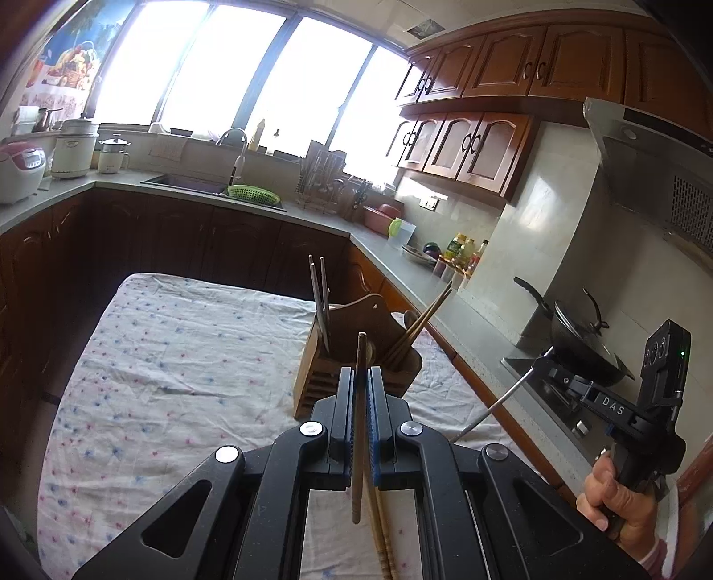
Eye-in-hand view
Query: what is distance of the wooden holder at (342, 327) to the camera
A: 241 mm
B: 380 mm
Result: B: 380 mm
Query: The point at (203, 115) and the point at (535, 225): which of them is farther from the lens?
A: the point at (203, 115)
B: the point at (535, 225)
Result: A: the point at (203, 115)
Query: Looking at this photo, would you say the point at (496, 147) is nearer to the camera than the point at (435, 367)?
A: No
B: Yes
Result: A: No
Query: Looking at this photo, what's the depth of the point at (395, 128)?
A: 1769 mm
B: 3340 mm
Result: A: 1769 mm
